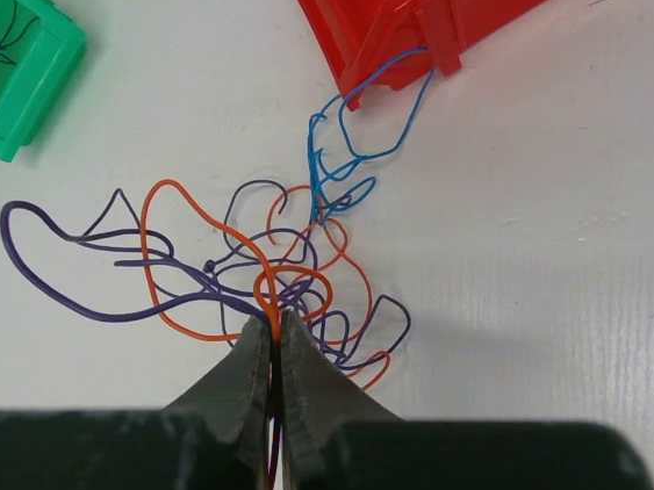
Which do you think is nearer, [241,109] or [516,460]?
[516,460]

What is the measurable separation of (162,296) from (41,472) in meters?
0.32

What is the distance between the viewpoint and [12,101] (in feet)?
1.20

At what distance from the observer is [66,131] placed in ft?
1.29

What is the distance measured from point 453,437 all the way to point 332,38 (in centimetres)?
27.3

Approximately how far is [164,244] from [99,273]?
0.06 m

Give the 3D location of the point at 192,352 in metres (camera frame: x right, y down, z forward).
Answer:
(-0.089, 0.070, 0.320)

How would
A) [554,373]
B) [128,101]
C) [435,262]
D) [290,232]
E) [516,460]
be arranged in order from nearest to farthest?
[516,460] → [554,373] → [435,262] → [290,232] → [128,101]

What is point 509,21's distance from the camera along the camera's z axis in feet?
0.91

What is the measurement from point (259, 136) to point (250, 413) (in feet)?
0.90

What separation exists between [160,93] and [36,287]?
18.2 centimetres

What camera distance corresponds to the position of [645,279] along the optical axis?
241 millimetres

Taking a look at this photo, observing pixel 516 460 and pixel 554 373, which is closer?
pixel 516 460

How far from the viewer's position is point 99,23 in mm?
397

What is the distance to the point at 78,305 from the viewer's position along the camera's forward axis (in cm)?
35.4

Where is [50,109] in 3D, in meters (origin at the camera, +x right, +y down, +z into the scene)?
(-0.233, -0.114, 0.402)

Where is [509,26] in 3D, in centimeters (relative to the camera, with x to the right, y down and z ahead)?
(9.6, -11.7, 28.0)

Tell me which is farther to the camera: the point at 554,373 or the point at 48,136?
the point at 48,136

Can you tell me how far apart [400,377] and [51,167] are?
12.63 inches

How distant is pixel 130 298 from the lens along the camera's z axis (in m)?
0.34

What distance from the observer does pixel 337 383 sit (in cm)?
9.0

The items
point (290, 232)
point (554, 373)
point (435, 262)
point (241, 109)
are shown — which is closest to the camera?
point (554, 373)

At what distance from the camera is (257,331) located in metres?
0.12
